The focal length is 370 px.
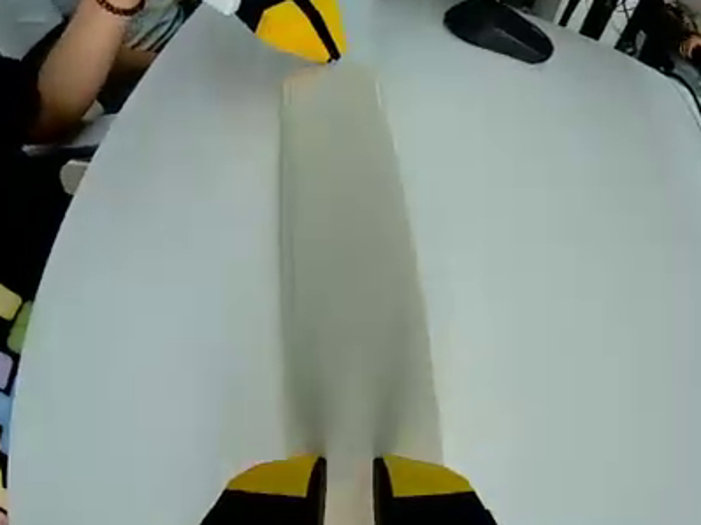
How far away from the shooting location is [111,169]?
210mm

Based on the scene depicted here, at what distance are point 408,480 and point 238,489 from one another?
44mm

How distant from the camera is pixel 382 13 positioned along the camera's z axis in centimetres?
29.1

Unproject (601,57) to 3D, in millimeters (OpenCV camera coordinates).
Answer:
(281, -240, 300)

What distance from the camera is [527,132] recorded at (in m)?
0.230

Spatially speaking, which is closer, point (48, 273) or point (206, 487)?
point (206, 487)

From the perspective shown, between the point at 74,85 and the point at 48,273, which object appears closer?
the point at 48,273

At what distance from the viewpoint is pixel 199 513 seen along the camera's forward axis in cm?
13.0

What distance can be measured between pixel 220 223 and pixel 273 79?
0.409 feet

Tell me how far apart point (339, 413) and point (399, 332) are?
0.157ft

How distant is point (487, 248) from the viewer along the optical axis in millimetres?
189

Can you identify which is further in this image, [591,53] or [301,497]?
[591,53]

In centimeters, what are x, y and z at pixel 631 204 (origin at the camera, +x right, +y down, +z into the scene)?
(20.3, -4.7, 21.1)

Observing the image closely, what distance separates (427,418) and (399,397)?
0.054 ft

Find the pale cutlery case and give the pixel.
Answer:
(339,309)

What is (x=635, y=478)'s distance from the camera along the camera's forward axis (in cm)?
13.5

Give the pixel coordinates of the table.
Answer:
[585, 309]

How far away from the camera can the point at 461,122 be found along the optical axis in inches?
9.01

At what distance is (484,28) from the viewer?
256 mm
